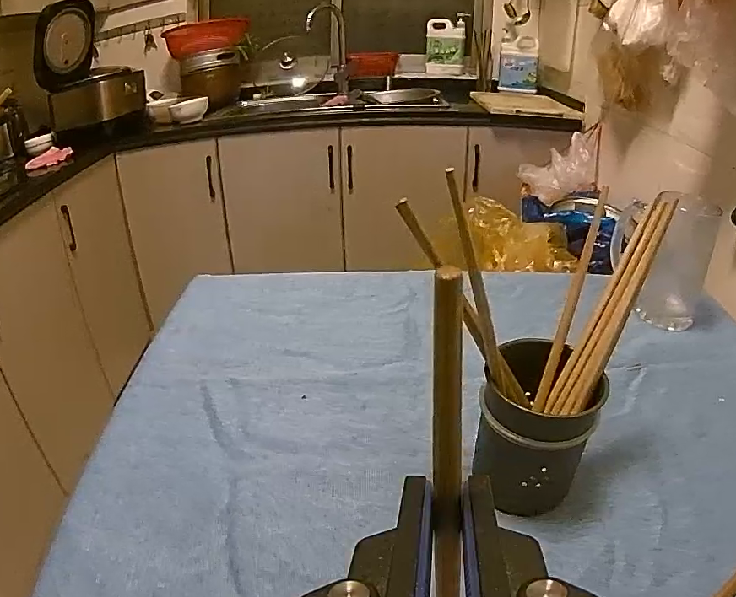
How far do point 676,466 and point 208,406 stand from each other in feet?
1.338

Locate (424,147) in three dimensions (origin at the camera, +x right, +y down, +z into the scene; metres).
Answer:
(0.152, -0.439, 1.460)

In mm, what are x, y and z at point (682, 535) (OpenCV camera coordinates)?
(222, 168, 293)

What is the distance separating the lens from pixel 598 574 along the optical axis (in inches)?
10.92

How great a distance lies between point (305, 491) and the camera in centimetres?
35.9

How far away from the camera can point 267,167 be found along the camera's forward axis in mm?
1498

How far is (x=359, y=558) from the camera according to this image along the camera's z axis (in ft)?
0.291

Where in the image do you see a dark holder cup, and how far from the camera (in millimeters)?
[541, 441], 293 millimeters

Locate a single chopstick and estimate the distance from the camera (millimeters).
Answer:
(448,386), 100 millimeters

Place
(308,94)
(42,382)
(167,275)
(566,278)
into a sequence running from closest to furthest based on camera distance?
(566,278), (42,382), (167,275), (308,94)

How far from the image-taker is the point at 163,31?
174.2 centimetres

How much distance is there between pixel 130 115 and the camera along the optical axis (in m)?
1.470

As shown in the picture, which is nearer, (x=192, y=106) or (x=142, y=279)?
(x=192, y=106)

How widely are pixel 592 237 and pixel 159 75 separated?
1.979m

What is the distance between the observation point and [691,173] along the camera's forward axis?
83.5 cm

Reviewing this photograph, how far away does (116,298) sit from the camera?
1514mm

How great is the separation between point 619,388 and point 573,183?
3.027 feet

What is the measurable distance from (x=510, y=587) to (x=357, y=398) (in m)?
0.381

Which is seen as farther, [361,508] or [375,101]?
[375,101]

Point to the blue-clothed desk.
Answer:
[284, 403]

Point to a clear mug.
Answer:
[676, 260]
